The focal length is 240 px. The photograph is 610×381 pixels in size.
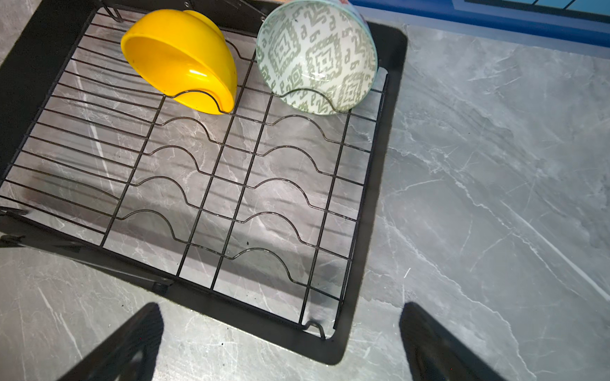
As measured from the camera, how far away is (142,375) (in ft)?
0.257

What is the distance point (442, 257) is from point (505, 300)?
0.067 metres

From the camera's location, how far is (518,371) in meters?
0.246

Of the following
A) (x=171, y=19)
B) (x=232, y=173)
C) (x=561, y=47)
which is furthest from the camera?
(x=561, y=47)

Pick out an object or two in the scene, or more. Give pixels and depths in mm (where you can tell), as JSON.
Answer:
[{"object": "black dish rack", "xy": [375, 158]}, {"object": "grey-green bowl", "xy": [320, 53], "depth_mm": 263}, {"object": "yellow bowl", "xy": [182, 57]}]

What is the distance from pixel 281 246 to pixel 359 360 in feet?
0.420

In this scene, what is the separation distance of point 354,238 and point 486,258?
146 millimetres

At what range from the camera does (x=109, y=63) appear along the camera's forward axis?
29.5 cm

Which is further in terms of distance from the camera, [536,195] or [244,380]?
[536,195]

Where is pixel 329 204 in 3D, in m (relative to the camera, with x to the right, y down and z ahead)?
(0.026, 0.014, 0.263)

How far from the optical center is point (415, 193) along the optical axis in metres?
0.276

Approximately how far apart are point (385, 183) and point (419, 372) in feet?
0.670

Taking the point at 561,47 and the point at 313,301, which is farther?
the point at 561,47

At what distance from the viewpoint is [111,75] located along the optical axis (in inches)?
11.54

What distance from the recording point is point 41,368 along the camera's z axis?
0.755ft

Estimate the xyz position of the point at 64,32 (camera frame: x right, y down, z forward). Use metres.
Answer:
(-0.305, -0.188, 0.265)

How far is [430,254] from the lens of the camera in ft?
0.864

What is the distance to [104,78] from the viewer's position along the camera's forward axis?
0.960ft
